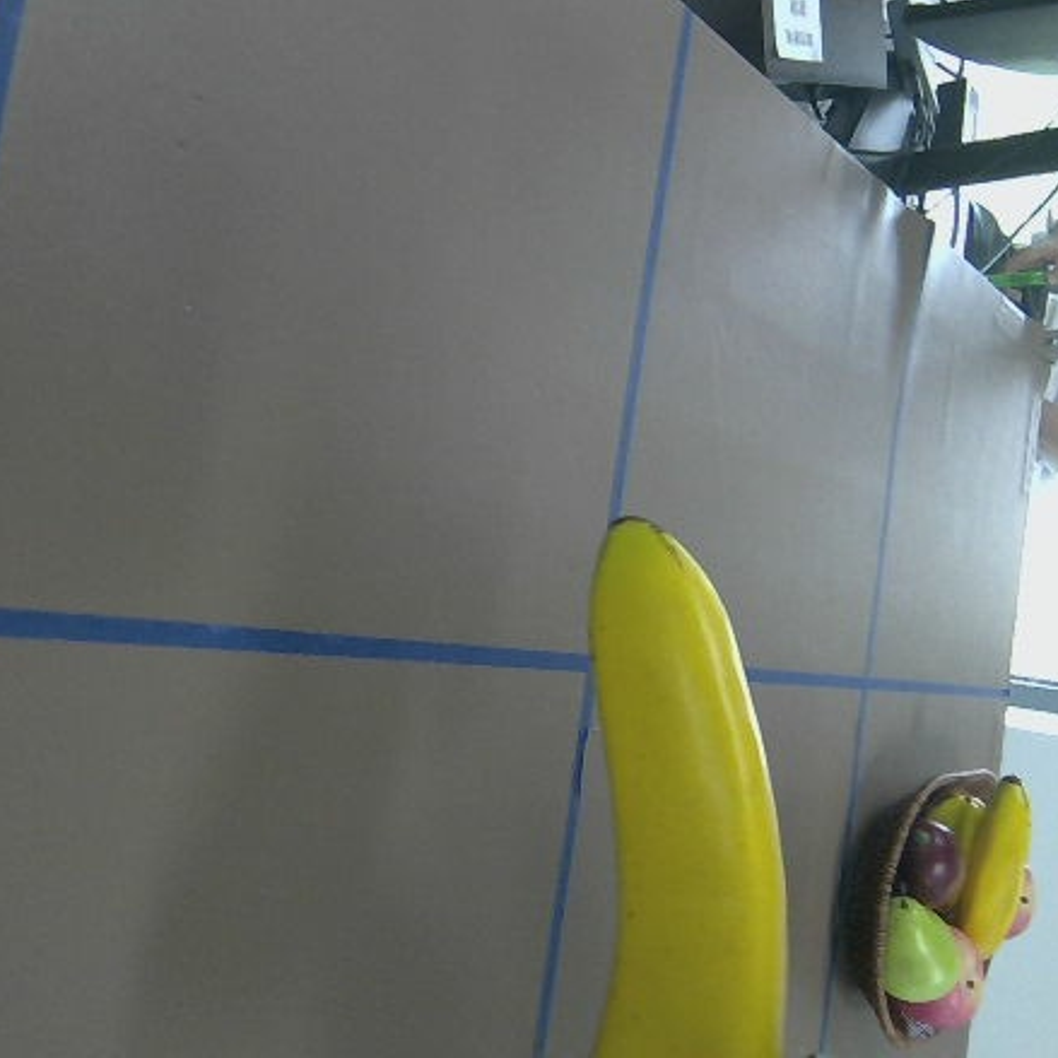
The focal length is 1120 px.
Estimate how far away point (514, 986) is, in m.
0.60
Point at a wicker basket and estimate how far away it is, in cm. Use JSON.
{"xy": [873, 878], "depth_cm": 91.7}
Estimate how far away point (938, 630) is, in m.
1.04
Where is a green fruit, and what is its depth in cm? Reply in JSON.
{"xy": [921, 943], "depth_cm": 87.1}
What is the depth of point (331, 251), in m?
0.48
